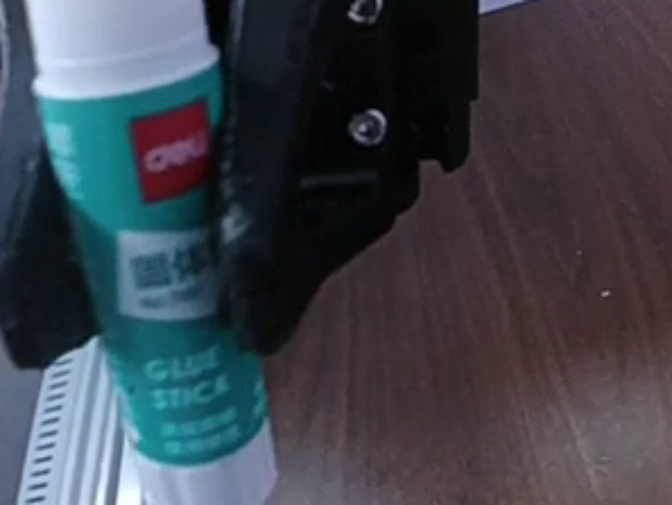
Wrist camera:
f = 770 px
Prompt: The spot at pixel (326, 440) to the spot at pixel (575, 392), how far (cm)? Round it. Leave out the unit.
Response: 15

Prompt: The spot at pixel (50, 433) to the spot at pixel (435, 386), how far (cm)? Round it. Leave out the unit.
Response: 29

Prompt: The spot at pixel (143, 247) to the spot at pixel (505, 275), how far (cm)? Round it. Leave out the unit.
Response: 43

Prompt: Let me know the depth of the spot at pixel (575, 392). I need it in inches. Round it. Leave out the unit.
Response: 16

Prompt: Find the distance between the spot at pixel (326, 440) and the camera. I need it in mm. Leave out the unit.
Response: 446

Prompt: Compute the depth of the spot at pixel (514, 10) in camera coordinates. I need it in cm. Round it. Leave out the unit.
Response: 69

